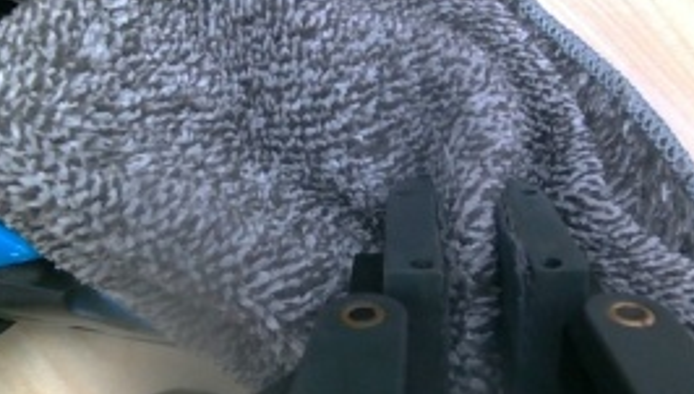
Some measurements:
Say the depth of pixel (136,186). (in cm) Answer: Measured from the camera, pixel (136,186) is 9.0 cm away.
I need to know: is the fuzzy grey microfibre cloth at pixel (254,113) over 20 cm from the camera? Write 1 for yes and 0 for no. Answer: 0
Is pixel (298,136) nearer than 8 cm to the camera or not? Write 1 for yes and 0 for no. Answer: 0
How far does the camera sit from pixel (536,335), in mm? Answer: The z-distance from the camera to pixel (536,335) is 73 mm.
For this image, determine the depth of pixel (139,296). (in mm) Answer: The estimated depth of pixel (139,296) from the camera is 92 mm.
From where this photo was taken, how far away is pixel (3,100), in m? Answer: The z-distance from the camera to pixel (3,100) is 0.090 m.
